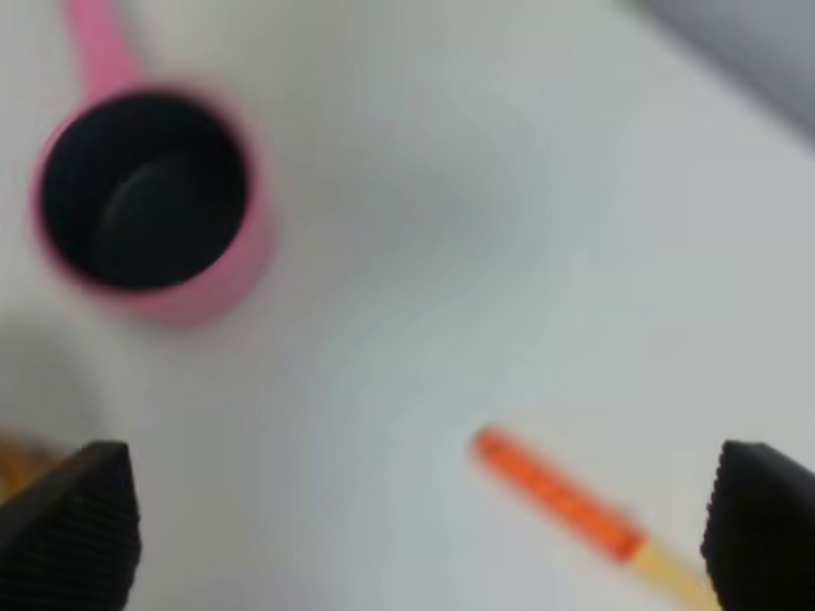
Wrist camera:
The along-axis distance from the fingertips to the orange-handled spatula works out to 16.3 centimetres.
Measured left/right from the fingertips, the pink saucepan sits 11.1 centimetres left.
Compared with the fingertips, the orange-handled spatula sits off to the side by 6.4 centimetres right.
